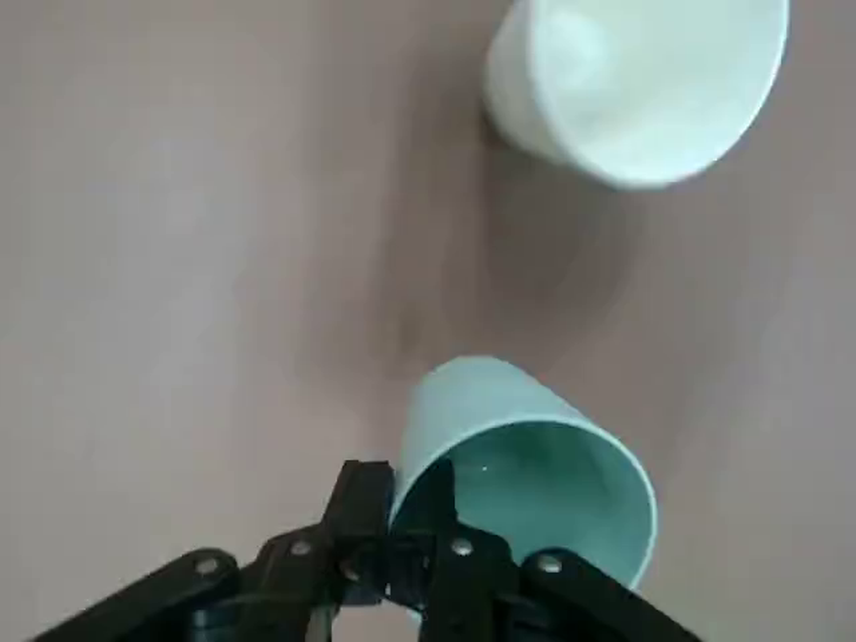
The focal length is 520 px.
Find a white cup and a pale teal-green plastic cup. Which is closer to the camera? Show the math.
White cup: pixel (625, 70), depth ≈ 21.0 cm
Pale teal-green plastic cup: pixel (551, 487), depth ≈ 18.8 cm
Compare the depths: 18.8 < 21.0
Answer: pale teal-green plastic cup
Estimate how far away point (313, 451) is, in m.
0.256
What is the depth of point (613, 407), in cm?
28.0
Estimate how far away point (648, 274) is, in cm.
25.9
